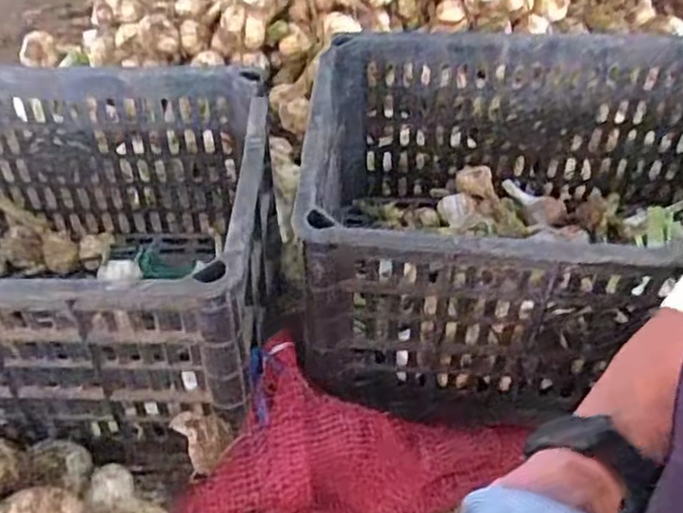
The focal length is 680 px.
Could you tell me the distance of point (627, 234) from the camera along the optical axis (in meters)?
0.675

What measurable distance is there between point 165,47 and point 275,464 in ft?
2.115

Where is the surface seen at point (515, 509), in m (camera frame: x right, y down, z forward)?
(0.075, 0.109, 0.292)

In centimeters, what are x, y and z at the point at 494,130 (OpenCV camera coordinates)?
(16.1, -13.2, 72.1)

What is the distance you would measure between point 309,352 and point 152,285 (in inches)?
7.10

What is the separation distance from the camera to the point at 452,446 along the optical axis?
0.550 m

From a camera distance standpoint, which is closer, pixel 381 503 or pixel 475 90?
pixel 381 503

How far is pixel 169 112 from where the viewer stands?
652 mm

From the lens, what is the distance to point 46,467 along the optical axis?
1.656ft

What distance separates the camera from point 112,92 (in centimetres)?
63.0

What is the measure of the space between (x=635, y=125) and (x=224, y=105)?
419 mm

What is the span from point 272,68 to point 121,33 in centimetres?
22.0

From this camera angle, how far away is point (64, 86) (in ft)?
2.060

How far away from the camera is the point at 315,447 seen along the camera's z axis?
1.633ft

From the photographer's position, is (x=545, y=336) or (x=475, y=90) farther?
(x=475, y=90)

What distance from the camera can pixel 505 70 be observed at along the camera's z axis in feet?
2.204

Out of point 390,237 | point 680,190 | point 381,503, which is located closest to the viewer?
point 390,237

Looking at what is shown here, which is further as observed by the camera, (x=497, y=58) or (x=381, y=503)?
(x=497, y=58)

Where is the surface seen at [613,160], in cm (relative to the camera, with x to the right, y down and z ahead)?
(29.2, -10.3, 73.7)

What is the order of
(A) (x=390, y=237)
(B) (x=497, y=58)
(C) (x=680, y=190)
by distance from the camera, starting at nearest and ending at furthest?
(A) (x=390, y=237) < (B) (x=497, y=58) < (C) (x=680, y=190)

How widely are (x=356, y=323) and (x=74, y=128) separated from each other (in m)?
0.349

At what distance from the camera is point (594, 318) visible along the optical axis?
1.689 feet

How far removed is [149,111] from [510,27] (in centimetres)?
51.0
